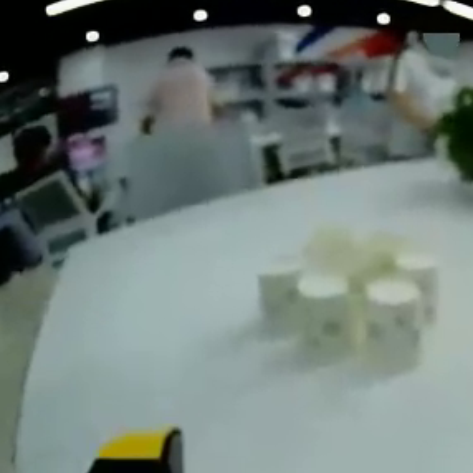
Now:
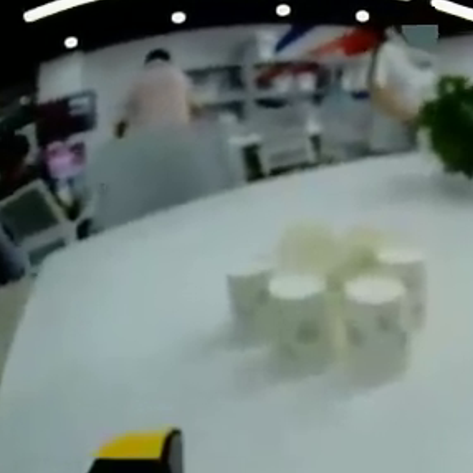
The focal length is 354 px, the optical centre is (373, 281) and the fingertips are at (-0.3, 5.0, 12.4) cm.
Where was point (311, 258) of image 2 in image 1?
[335, 261]
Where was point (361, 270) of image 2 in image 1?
[381, 274]
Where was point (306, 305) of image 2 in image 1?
[331, 304]
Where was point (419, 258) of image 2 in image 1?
[433, 264]
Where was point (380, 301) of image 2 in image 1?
[397, 302]
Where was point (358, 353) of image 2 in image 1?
[376, 346]
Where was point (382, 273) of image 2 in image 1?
[400, 277]
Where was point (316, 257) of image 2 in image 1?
[340, 260]
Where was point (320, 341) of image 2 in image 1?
[342, 335]
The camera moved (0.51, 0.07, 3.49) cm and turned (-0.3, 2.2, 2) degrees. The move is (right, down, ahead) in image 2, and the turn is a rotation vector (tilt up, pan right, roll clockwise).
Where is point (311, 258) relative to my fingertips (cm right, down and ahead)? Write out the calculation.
In image 1: (335, 261)
Lens distortion: small
With the camera's turn undone = (335, 261) rotated by (0.3, -2.2, -2) degrees = (320, 261)
Disparity in x = 320 − 311 = 9 px, too small to triangulate
Depth ≈ 36.2 cm
Right of the camera = (x − centre x) × depth ÷ focal length = (311 − 373) × 36.2 ÷ 354 = -6.3 cm
Down from the camera = (y − centre y) × depth ÷ focal length = (258 − 281) × 36.2 ÷ 354 = -2.4 cm
From the fingertips = (right, down, depth) − fingertips = (-6.3, -2.4, 36.2) − (-0.3, 5.0, 12.4) = (-6.0, -7.4, 23.8) cm
Between the fingers? no
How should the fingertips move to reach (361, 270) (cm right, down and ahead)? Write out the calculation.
In image 1: (381, 274)
Lens distortion: small
With the camera's turn undone = (381, 274) rotated by (0.3, -2.2, -2) degrees = (367, 272)
Disparity in x = 367 − 361 = 6 px, too small to triangulate
Depth ≈ 37.3 cm
Right of the camera = (x − centre x) × depth ÷ focal length = (361 − 373) × 37.3 ÷ 354 = -1.3 cm
Down from the camera = (y − centre y) × depth ÷ focal length = (270 − 281) × 37.3 ÷ 354 = -1.2 cm
From the fingertips = (right, down, depth) − fingertips = (-1.3, -1.2, 37.3) − (-0.3, 5.0, 12.4) = (-1.0, -6.2, 24.9) cm
Between the fingers? no
